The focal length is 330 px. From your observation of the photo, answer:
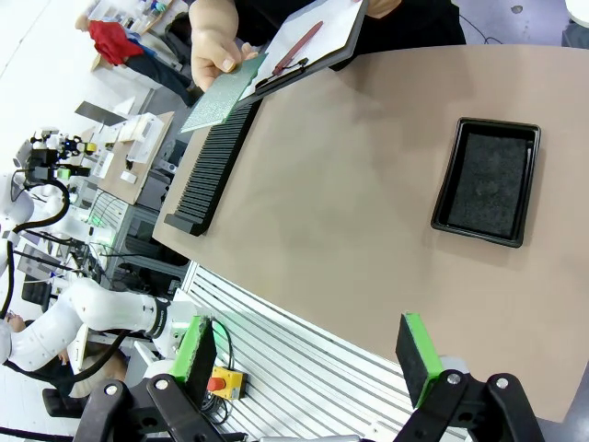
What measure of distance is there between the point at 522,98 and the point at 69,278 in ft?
9.058

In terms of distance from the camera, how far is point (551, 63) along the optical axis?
39.9cm

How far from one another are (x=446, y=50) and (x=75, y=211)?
277.0 cm

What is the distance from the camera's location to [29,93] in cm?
313.1

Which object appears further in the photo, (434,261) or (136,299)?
(136,299)

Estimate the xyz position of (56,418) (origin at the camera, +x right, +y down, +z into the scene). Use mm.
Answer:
(-2293, 1836, 2177)

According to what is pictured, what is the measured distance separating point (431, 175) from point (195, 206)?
63.4 centimetres

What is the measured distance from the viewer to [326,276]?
1.911 feet

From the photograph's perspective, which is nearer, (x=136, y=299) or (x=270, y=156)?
(x=270, y=156)

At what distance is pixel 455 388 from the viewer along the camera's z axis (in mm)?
87

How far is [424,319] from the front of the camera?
445 mm

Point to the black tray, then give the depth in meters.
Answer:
(488, 180), 0.433 meters

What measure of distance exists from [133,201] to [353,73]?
151.8 cm

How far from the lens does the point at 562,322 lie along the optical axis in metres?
0.315

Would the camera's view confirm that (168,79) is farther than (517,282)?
Yes

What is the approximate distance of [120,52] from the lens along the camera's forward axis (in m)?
2.731

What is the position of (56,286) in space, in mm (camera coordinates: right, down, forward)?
(-1923, 481, 2146)

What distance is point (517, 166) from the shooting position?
40.6 centimetres
